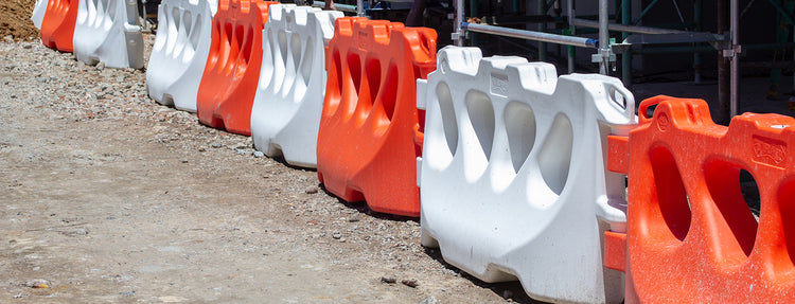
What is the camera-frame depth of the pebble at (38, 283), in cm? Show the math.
Opposite edges: (24, 283), (49, 283)
True span across the line of sight ≈ 12.8 cm
Apparent span = 49 − 24 = 25 px
Focal length ≈ 1090 px
Distance from the camera = focal length × true span / apparent span = 1090 × 12.8 / 25 = 558.1 cm
